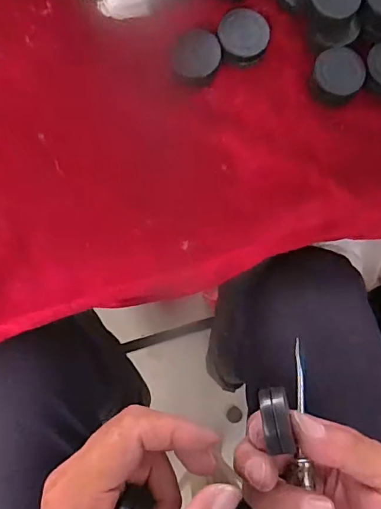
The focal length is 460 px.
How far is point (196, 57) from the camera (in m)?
0.282
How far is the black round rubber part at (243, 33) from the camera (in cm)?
28.9
